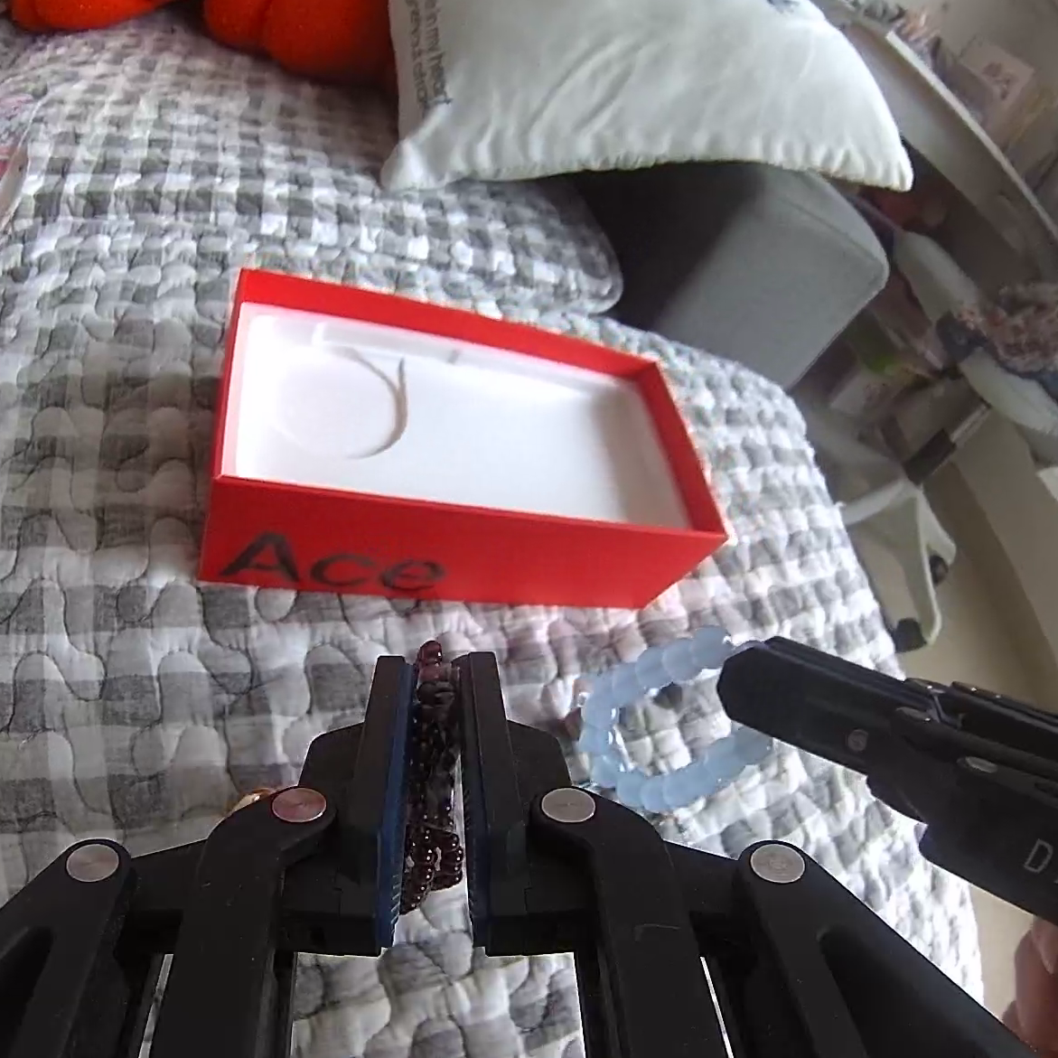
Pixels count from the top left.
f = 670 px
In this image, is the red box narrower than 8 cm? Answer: No.
